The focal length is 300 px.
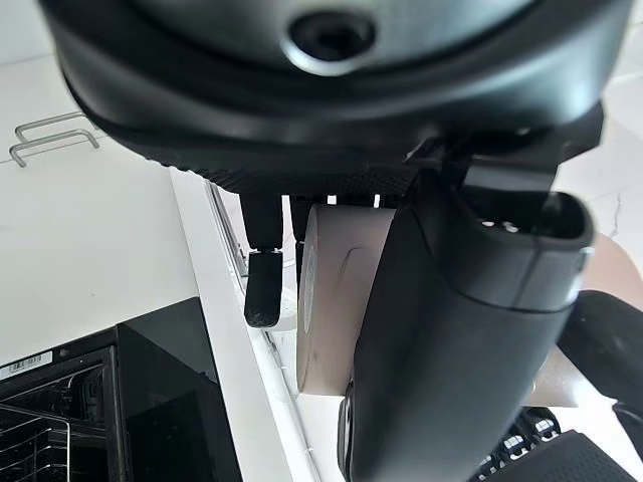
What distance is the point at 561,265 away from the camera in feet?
0.158

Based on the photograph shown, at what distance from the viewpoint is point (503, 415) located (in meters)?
0.064

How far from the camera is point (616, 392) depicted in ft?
0.264

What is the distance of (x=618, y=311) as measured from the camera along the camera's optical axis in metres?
0.087

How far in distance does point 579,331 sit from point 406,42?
93 mm

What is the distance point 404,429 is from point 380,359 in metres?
0.016

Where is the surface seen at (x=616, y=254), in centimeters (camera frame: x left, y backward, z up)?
(-9.9, -10.6, 0.0)

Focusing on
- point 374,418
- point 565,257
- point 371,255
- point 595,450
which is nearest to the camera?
point 565,257

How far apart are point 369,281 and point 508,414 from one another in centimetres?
4.8

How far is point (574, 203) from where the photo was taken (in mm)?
54

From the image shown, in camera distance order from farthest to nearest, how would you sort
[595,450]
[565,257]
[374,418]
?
[595,450]
[374,418]
[565,257]

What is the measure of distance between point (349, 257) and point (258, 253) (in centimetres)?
6.2

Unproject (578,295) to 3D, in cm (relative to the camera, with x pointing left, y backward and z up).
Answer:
(-7.5, -9.4, -1.3)

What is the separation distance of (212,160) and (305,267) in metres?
0.058

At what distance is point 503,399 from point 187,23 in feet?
0.282

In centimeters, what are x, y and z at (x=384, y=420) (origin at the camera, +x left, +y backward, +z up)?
(-1.1, -7.2, -3.9)

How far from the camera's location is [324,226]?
0.102 m

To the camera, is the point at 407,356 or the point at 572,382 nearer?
the point at 407,356

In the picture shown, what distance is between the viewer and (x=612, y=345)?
0.270 feet

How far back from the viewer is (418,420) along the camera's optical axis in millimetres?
67

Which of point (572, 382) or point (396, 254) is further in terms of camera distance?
point (572, 382)

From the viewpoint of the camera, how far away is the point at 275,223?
13.5 cm
